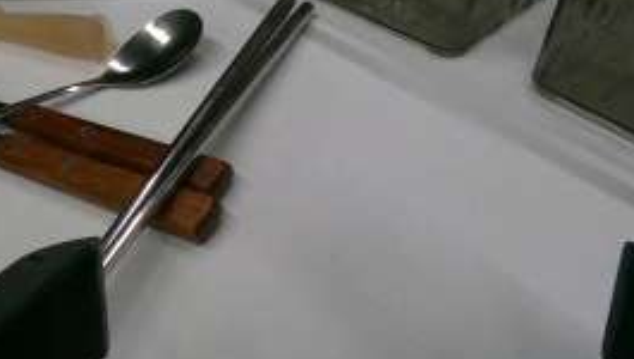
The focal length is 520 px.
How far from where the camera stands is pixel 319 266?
0.532ft

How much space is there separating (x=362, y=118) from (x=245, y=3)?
0.113 meters

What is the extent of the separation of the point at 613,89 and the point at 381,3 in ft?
0.350

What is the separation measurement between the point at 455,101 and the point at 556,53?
0.133ft

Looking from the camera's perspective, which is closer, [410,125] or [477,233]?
[477,233]

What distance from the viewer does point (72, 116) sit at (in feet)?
0.667

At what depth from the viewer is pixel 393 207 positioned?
0.586 ft

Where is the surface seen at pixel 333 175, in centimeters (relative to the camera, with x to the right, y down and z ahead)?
(0.6, -0.1, 19.0)

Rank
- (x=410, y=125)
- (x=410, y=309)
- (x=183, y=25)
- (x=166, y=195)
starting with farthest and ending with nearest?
(x=183, y=25), (x=410, y=125), (x=166, y=195), (x=410, y=309)

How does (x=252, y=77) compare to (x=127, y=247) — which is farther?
(x=252, y=77)

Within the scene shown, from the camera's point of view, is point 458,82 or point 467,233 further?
point 458,82

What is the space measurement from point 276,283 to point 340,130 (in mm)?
74

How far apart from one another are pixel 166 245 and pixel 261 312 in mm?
42

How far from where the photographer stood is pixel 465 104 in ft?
0.709

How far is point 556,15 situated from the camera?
199 mm

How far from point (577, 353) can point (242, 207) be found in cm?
11.2

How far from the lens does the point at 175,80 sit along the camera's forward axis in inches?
9.28

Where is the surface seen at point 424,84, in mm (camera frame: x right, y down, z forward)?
(45, -40, 226)

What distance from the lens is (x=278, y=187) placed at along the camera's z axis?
187 mm

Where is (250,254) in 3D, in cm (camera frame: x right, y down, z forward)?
(-2.2, 2.4, 16.6)

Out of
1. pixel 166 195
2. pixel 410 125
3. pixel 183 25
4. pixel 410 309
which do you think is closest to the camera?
pixel 410 309

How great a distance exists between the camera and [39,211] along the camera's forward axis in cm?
18.2

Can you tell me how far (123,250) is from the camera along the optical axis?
0.164 m
